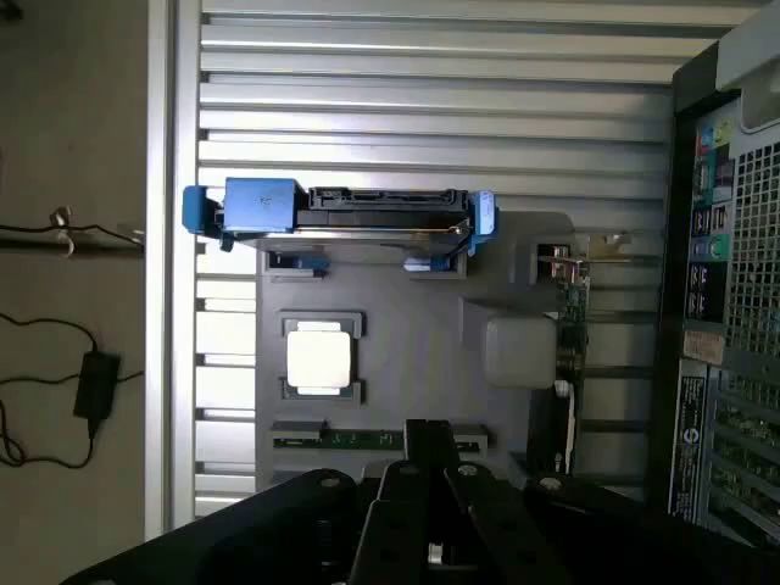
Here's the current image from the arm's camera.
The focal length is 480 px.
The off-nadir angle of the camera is 2°.
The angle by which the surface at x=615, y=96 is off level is 0°.
